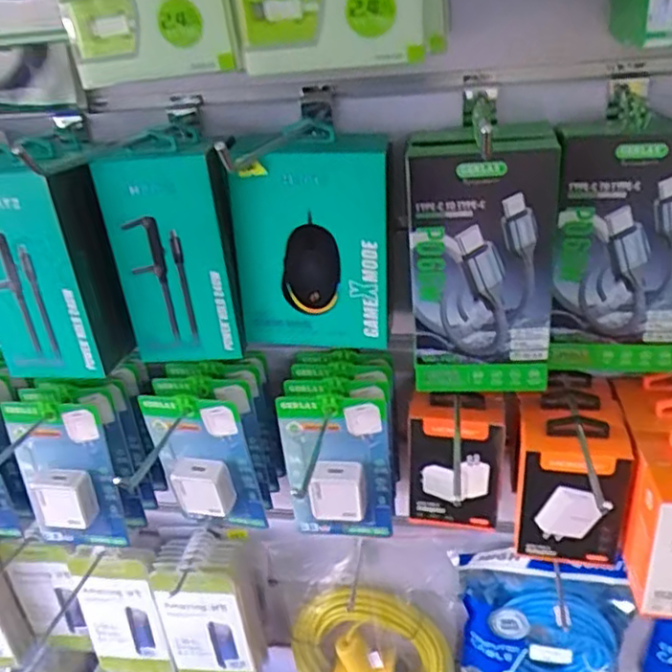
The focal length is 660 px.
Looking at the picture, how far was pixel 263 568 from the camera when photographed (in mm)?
723

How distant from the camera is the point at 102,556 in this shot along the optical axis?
0.674 m

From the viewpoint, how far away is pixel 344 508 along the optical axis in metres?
0.533

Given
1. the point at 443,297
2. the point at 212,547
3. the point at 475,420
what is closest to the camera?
the point at 443,297

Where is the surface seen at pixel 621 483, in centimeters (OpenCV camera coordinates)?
(19.6, 10.1, 45.5)

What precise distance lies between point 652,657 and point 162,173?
2.150 ft

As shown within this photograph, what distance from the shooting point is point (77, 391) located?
55.3 cm

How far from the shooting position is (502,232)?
42.1cm

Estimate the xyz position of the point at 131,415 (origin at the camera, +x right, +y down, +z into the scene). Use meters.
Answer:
(-0.184, 0.072, 0.596)

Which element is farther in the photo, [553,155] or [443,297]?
[443,297]

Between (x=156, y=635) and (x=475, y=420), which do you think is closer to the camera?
(x=475, y=420)

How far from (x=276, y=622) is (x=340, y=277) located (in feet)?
1.539

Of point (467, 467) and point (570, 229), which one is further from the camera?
point (467, 467)

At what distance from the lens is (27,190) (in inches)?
17.36

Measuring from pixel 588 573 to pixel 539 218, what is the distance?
15.10 inches

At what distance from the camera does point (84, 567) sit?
68.8cm

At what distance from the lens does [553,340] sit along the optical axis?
0.479 m

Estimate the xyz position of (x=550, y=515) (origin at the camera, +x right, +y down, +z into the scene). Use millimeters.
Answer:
(156, 130, 480)

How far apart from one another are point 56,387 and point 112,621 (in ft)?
1.013

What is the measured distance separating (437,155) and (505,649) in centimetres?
52.2

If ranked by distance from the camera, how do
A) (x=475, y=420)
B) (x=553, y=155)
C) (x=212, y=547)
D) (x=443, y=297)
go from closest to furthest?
(x=553, y=155) < (x=443, y=297) < (x=475, y=420) < (x=212, y=547)

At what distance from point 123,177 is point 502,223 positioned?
0.846 ft

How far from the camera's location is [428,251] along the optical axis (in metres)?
0.437
